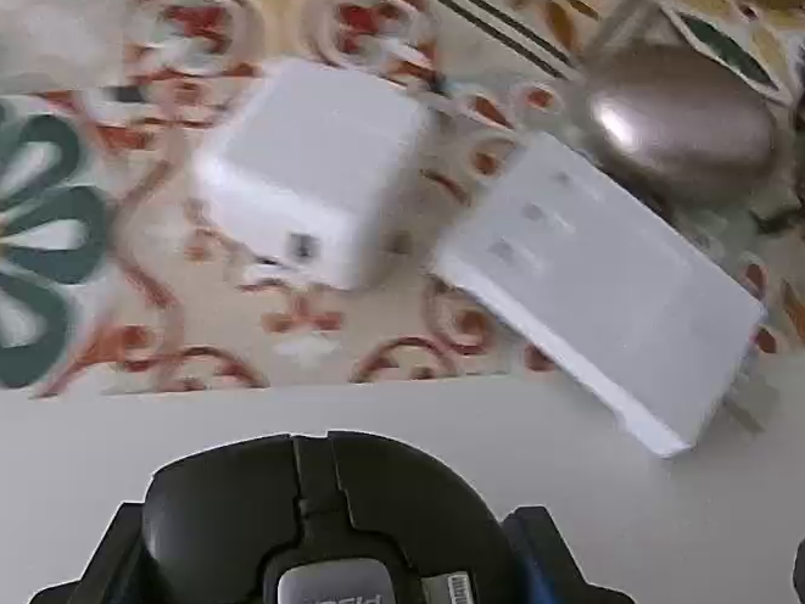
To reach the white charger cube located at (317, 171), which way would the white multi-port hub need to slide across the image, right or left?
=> left
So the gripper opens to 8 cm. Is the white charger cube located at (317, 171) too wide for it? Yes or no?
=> No.
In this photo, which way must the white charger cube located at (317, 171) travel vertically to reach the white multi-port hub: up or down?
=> down
